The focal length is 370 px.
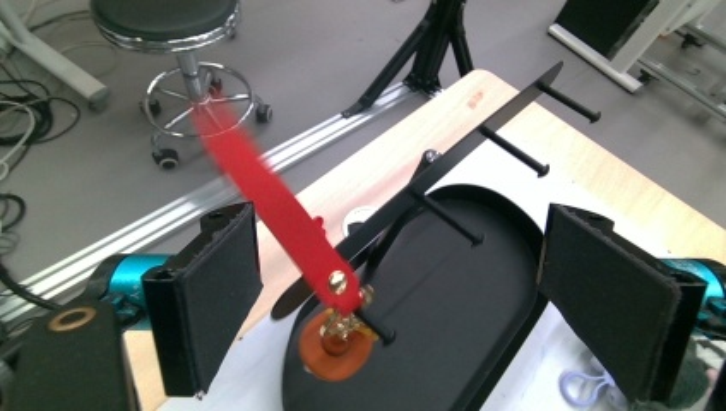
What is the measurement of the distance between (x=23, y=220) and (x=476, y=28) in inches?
75.46

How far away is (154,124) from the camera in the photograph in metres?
1.043

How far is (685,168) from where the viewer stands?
4.870 ft

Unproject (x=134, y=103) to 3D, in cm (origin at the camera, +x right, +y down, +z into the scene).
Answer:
(-75.9, -33.6, 123.0)

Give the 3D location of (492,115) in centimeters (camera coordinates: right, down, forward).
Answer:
(7.3, -5.0, 20.7)

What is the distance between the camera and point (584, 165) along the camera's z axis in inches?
19.70

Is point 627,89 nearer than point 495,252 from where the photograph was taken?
No

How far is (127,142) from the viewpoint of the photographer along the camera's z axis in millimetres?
1144

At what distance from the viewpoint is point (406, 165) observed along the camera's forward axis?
1.501ft

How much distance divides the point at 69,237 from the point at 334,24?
4.191 feet

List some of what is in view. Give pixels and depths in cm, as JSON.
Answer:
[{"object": "black oval tray", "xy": [466, 283], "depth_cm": 36.7}, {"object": "black hanging rack", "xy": [478, 142], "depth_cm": 22.1}, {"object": "red-strapped keychain", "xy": [295, 235], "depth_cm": 15.0}]

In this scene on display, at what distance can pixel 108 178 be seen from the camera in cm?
106.9

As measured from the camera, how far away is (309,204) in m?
0.405

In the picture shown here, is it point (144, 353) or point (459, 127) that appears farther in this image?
point (459, 127)

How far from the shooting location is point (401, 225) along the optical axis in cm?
37.4

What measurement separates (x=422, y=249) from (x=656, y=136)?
1.725 meters

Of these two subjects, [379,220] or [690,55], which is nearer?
[379,220]

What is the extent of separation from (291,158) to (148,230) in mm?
463
